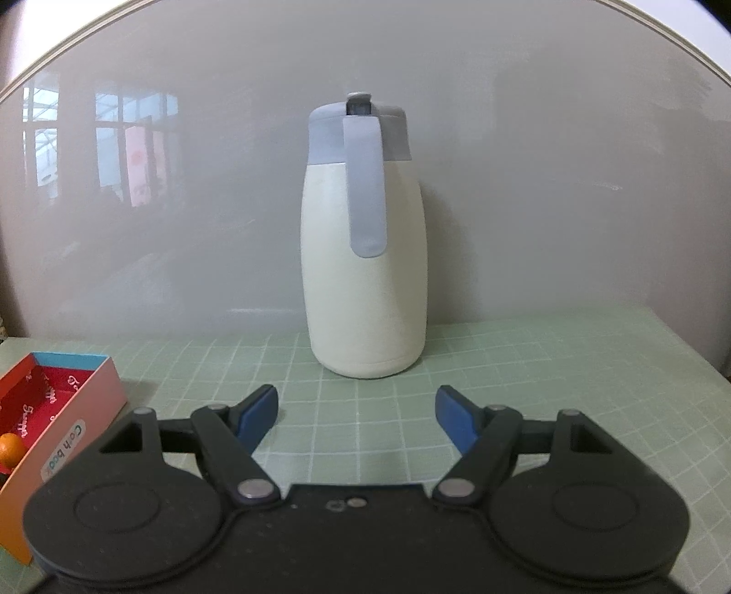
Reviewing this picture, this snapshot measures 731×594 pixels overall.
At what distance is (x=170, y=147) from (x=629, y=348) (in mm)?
662

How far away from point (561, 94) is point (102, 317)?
780mm

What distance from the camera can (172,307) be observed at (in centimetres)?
45.4

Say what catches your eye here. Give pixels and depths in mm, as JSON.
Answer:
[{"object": "white jug", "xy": [365, 255], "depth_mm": 239}]

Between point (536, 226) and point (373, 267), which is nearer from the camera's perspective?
point (373, 267)

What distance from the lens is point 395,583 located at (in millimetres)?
36

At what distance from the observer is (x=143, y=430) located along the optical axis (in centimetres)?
7.2

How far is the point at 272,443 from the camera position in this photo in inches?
10.38

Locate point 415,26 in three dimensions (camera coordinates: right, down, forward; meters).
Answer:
(0.071, -0.350, 0.306)

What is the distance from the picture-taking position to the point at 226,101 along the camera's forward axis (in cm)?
34.6

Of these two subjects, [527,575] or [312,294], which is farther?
[312,294]

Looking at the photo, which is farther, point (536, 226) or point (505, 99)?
point (536, 226)

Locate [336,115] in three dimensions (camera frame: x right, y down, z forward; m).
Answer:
(-0.018, -0.163, 0.250)

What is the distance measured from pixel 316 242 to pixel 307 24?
11.51 inches

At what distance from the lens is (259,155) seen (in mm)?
376

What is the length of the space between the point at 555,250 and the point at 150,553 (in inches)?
19.81

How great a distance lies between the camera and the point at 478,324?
430 mm

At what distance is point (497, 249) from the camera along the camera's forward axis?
0.416 meters
